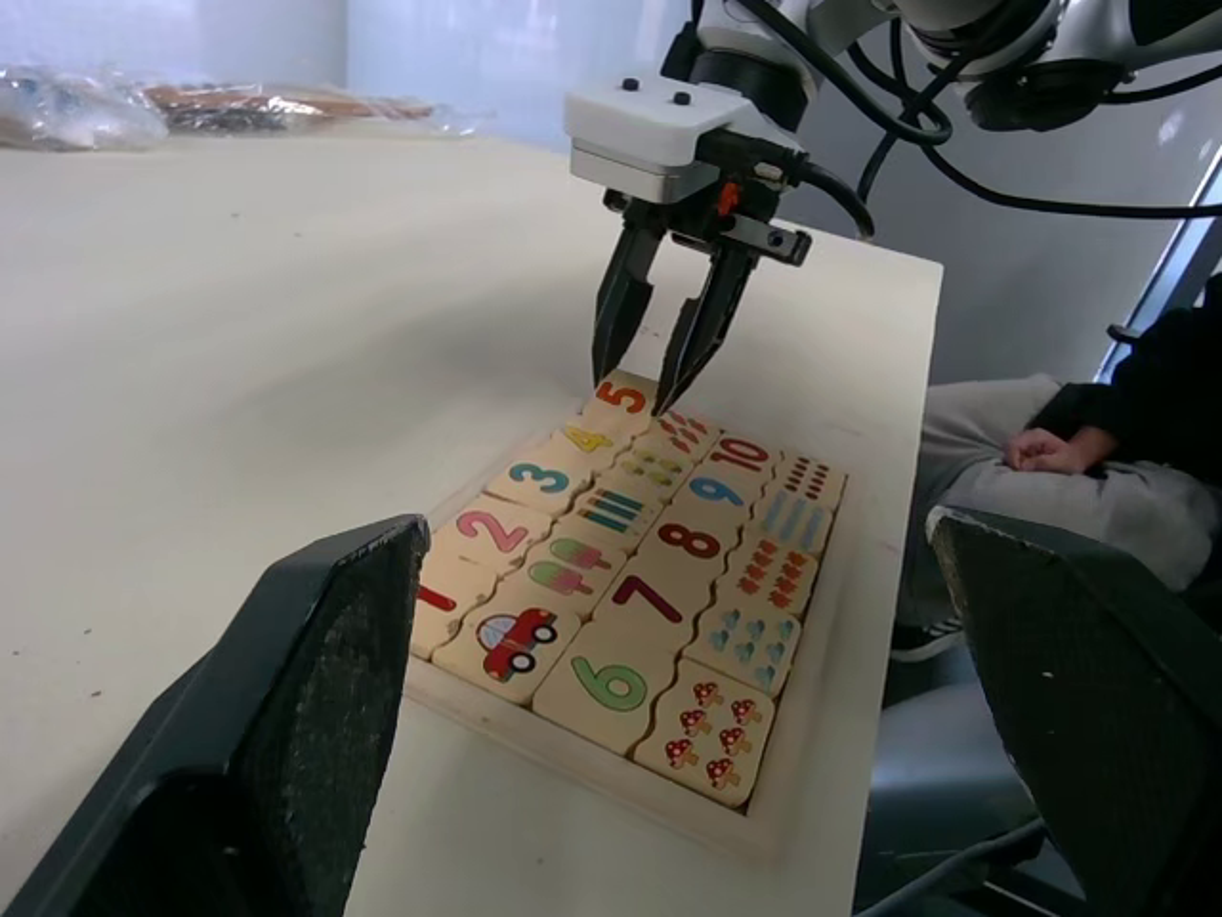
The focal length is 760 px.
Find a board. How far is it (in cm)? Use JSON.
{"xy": [642, 648], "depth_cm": 21.0}
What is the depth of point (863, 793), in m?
0.187
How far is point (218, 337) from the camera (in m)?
0.323
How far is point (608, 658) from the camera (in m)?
0.205
